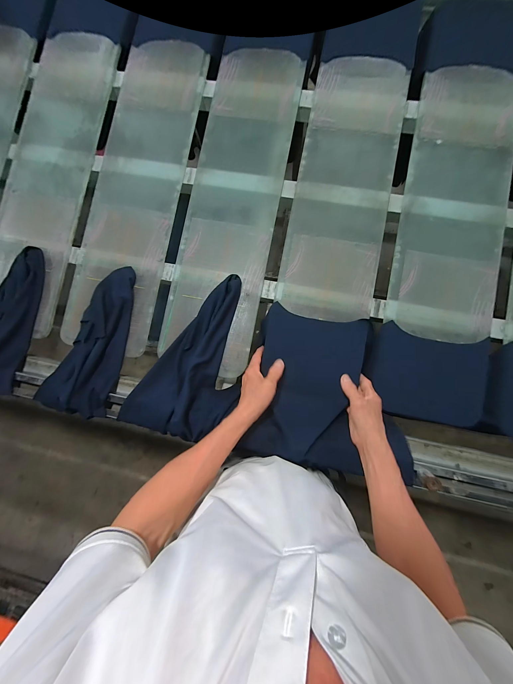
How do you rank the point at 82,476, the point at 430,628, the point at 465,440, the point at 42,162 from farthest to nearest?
the point at 82,476, the point at 465,440, the point at 42,162, the point at 430,628

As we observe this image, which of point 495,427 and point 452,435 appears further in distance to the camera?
point 452,435

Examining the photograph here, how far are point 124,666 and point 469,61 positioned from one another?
3.459 ft

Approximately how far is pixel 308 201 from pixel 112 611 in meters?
0.65

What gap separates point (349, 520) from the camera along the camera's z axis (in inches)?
16.10

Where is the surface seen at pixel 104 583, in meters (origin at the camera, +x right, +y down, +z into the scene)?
(-0.138, 0.219, 0.226)

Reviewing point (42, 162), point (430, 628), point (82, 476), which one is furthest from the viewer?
point (82, 476)

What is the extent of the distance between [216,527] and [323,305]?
41.9cm

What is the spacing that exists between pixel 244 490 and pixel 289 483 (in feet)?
0.21

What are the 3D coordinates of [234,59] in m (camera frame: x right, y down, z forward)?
(-0.051, -0.667, 0.590)

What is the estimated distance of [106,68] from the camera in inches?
24.10

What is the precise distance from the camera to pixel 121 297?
0.54 m

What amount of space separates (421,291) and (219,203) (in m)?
0.47

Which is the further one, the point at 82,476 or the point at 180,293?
the point at 82,476

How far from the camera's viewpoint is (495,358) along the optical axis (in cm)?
48.7

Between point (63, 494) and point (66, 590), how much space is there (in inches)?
67.70

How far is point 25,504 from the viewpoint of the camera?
4.600 ft

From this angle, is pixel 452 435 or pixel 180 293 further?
pixel 452 435

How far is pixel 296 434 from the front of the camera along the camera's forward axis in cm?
46.6

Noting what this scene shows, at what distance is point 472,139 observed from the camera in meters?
0.53

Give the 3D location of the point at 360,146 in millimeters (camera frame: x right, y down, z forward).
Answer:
(229, -430, 547)

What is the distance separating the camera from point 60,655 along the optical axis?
0.16 m

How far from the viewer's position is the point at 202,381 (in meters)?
0.51
